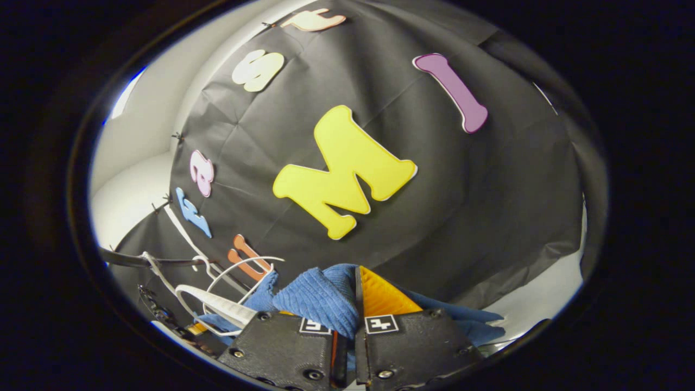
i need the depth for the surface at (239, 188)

Approx. 53.7 cm.

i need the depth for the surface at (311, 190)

Approx. 47.4 cm.

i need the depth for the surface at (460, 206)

Approx. 44.1 cm.

